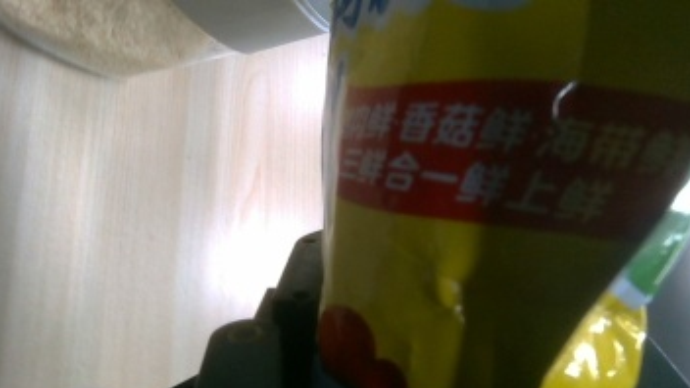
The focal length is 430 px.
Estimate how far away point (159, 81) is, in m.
0.20
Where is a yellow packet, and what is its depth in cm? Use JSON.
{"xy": [498, 345], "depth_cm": 5.6}
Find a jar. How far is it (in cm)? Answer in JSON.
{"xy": [124, 38], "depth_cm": 14.9}
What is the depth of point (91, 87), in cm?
16.8
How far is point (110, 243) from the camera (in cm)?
17.7
